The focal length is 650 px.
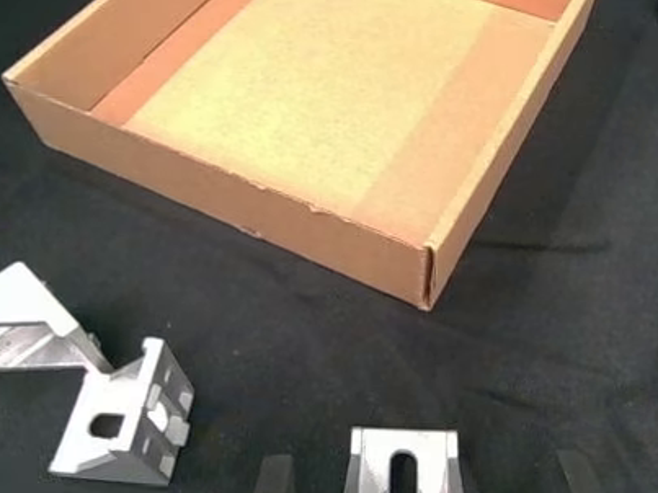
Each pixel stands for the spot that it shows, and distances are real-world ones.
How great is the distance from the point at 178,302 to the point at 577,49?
240 millimetres

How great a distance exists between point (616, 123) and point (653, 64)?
0.171 feet

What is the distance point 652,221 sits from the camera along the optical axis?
0.26m

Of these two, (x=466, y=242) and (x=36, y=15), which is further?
(x=36, y=15)

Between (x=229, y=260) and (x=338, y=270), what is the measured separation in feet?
0.15

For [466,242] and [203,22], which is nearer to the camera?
[466,242]

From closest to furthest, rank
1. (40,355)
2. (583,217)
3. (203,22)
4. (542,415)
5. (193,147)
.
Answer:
(542,415) → (40,355) → (583,217) → (193,147) → (203,22)

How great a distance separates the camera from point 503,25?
342 millimetres

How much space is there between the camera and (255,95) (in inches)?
12.56

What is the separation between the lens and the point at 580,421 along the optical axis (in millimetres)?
216

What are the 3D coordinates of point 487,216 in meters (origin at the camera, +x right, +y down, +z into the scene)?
(0.067, -0.013, 0.270)

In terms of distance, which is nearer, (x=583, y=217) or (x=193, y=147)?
(x=583, y=217)

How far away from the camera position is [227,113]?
12.33 inches

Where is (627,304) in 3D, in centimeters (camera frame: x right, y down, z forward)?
(11.6, 2.3, 24.2)

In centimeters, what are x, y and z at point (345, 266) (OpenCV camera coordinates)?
(0.7, 0.8, 25.1)

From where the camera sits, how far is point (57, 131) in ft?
0.96

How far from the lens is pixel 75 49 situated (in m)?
0.30

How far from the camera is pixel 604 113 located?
303 mm

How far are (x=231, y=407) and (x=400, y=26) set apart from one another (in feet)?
0.73

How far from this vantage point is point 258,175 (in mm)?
289

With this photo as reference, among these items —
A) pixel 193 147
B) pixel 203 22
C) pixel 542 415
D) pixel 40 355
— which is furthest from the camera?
pixel 203 22

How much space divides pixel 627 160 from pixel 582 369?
0.11 meters

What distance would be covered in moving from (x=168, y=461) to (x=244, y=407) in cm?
3.1
